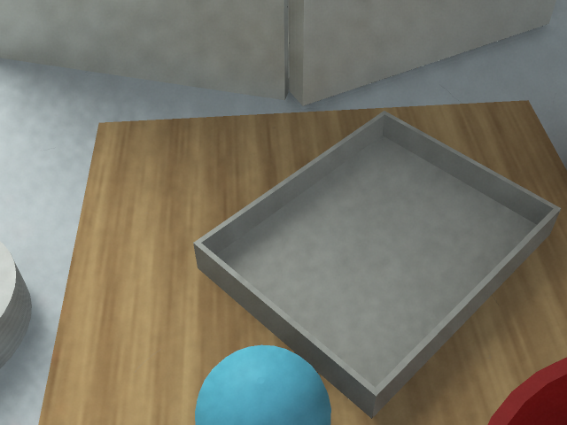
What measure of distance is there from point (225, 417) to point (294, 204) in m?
0.117

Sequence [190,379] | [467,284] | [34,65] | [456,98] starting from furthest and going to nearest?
1. [34,65]
2. [456,98]
3. [467,284]
4. [190,379]

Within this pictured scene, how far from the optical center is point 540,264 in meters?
0.253

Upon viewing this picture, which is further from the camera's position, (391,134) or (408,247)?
(391,134)

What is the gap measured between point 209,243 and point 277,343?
47 mm

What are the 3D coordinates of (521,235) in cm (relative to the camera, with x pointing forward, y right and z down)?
(26.0, 9.5, 0.9)

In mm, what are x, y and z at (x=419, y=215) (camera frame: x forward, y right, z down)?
(268, 56, 1)

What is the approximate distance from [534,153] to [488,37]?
3.49 inches

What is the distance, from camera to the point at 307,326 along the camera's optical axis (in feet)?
0.759

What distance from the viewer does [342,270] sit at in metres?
0.249

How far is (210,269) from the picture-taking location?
24.5 centimetres

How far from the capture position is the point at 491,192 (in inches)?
10.73

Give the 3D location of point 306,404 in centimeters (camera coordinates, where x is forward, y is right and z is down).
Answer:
(17.6, 0.6, 5.2)

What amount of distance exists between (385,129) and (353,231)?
6.2 cm

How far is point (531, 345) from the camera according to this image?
0.749ft

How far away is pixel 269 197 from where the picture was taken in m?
0.261

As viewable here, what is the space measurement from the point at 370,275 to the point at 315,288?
22 mm

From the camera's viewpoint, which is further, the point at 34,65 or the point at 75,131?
the point at 34,65

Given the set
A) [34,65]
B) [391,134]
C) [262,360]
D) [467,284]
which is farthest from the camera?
[34,65]

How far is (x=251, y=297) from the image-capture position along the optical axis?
230 millimetres

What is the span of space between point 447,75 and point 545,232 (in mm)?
120

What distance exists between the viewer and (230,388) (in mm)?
176
